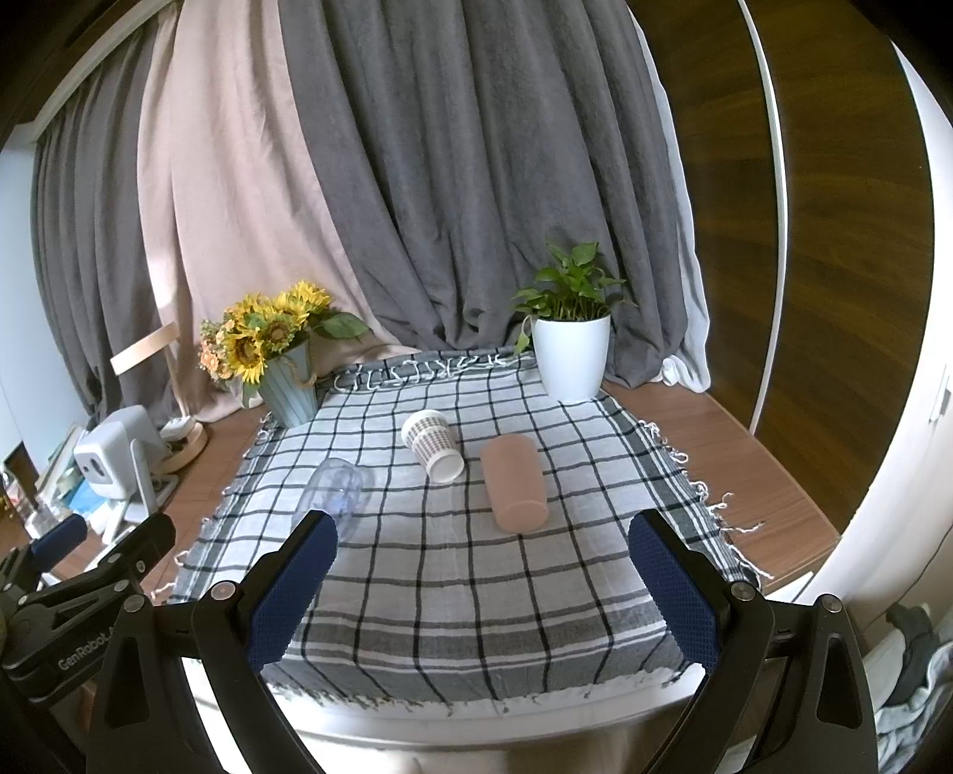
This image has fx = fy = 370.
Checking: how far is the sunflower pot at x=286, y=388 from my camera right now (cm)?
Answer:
63.8 centimeters
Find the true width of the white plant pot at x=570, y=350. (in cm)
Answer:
12.2 centimeters
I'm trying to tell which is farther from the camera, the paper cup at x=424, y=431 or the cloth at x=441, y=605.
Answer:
the paper cup
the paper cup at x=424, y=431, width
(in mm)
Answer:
59 millimeters
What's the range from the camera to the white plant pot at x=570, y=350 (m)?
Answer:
0.587 meters
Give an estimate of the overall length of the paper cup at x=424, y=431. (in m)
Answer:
0.111 meters
